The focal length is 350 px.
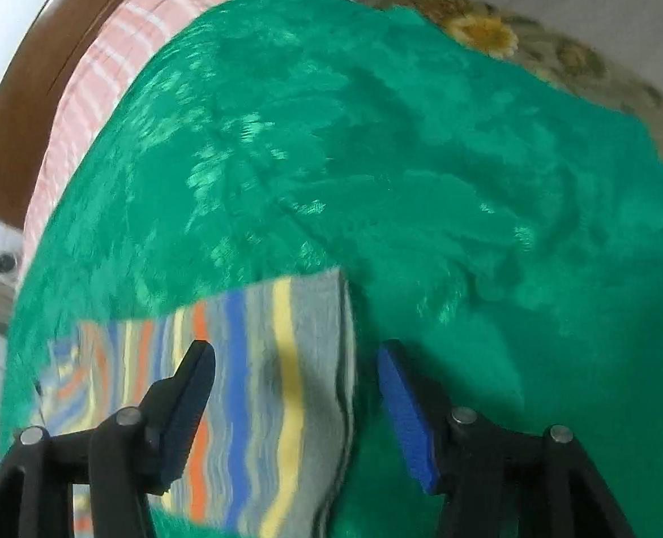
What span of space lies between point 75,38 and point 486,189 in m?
1.70

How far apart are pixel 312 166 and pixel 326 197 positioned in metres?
0.03

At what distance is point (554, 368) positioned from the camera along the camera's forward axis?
8.8cm

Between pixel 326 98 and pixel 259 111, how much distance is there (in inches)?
2.17

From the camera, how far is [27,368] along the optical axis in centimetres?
47.5

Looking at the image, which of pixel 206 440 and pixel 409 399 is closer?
pixel 409 399

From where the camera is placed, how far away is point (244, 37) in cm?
34.3

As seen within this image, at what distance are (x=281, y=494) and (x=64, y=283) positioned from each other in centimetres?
49.1

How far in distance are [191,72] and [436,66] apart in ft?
1.04

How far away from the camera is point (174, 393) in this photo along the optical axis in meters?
0.08

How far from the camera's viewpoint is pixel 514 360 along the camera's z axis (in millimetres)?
95

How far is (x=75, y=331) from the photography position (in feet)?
0.98

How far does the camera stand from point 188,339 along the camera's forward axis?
167 mm

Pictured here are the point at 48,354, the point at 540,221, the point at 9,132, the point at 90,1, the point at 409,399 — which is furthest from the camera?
the point at 9,132

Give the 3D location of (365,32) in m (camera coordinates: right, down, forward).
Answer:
(0.034, -0.201, 0.250)

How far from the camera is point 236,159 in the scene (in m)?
0.21

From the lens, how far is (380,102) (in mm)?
182

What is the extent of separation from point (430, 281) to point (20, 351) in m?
0.95

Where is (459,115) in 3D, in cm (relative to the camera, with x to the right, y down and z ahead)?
(6.7, -7.8, 15.9)

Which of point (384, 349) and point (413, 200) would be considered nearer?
point (384, 349)

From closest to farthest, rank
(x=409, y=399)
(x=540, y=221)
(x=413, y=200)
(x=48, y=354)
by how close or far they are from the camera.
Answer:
(x=409, y=399)
(x=540, y=221)
(x=413, y=200)
(x=48, y=354)

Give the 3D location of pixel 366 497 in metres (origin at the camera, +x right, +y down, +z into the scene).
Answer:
(0.013, 0.074, 0.096)

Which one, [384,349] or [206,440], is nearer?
[384,349]
